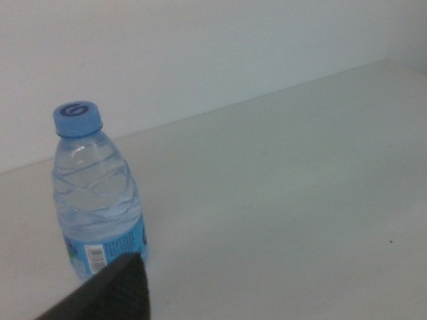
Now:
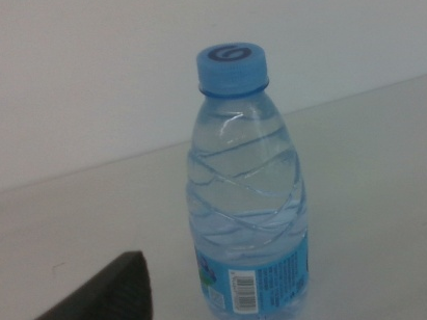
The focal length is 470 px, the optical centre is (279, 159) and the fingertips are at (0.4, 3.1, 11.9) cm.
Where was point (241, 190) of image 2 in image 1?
[90, 195]
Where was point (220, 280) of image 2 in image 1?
[80, 252]
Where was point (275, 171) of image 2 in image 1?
[112, 181]
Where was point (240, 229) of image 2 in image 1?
[91, 219]
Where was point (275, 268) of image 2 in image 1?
[117, 242]
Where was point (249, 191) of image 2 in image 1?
[96, 195]
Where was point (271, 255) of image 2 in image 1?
[113, 234]
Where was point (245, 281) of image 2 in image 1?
[96, 251]
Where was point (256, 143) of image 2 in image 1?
[97, 165]
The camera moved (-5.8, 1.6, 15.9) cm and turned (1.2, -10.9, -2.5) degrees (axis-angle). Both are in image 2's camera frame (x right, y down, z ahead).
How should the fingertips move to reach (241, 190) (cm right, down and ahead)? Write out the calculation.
Same point in image 1: (90, 195)
Lens distortion: small
Corrected for the turn = (90, 195) rotated by (-1.2, 10.9, 2.5) degrees = (186, 197)
Parallax in x = 186 - 241 = -55 px
Pixels from centre = 186 - 279 = -93 px
Depth = (focal length * move right - pixels from centre * move ahead) / parallax = (470 * (-5.8) - (-93) * 15.9) / (-55) = (-2726 - (-1478.7)) / (-55) = -1247.3 / (-55) = 22.7 cm
Right of the camera = (x - centre x) * depth / focal length = (241 - 279) * 22.7 / 470 = -1.8 cm
Down from the camera = (y - centre y) * depth / focal length = (190 - 159) * 22.7 / 470 = 1.5 cm
From the fingertips = (right, down, depth) - fingertips = (-1.8, 1.5, 22.7) - (0.4, 3.1, 11.9) = (-2.2, -1.6, 10.8) cm
Between the fingers? no
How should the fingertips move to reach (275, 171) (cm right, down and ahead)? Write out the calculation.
Same point in image 1: (112, 181)
Lens distortion: small
Corrected for the turn = (112, 181) rotated by (-1.2, 10.9, 2.5) degrees = (206, 185)
Parallax in x = 206 - 275 = -69 px
Pixels from centre = 206 - 279 = -73 px
Depth = (focal length * move right - pixels from centre * move ahead) / parallax = (470 * (-5.8) - (-73) * 15.9) / (-69) = (-2726 - (-1160.7)) / (-69) = -1565.3 / (-69) = 22.7 cm
Right of the camera = (x - centre x) * depth / focal length = (275 - 279) * 22.7 / 470 = -0.2 cm
Down from the camera = (y - centre y) * depth / focal length = (171 - 159) * 22.7 / 470 = 0.6 cm
From the fingertips = (right, down, depth) - fingertips = (-0.2, 0.6, 22.7) - (0.4, 3.1, 11.9) = (-0.6, -2.5, 10.8) cm
Between the fingers? no
